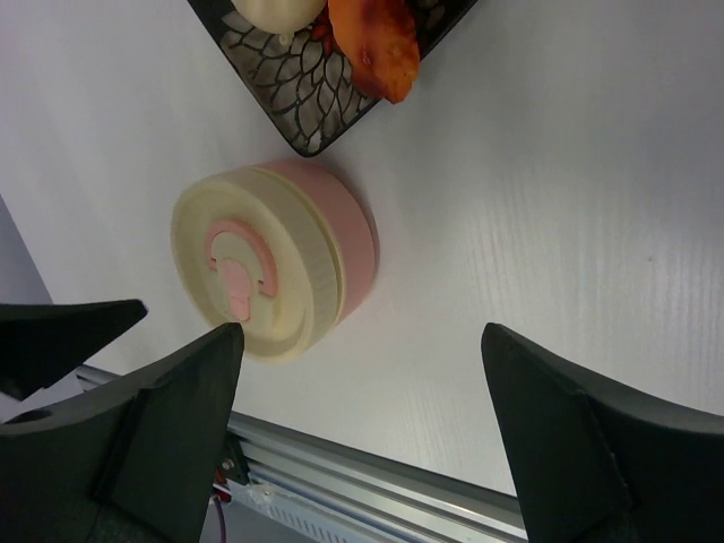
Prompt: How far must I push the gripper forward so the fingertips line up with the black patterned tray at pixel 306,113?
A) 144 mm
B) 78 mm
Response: A

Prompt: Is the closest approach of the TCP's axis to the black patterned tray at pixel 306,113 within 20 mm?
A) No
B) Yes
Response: A

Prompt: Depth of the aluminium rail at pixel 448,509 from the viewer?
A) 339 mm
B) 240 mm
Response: A

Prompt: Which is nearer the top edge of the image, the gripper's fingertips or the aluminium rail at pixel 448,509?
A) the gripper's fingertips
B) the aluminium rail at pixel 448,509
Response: A

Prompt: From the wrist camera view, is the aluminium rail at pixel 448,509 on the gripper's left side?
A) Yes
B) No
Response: B

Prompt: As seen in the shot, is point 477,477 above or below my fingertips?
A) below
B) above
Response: A

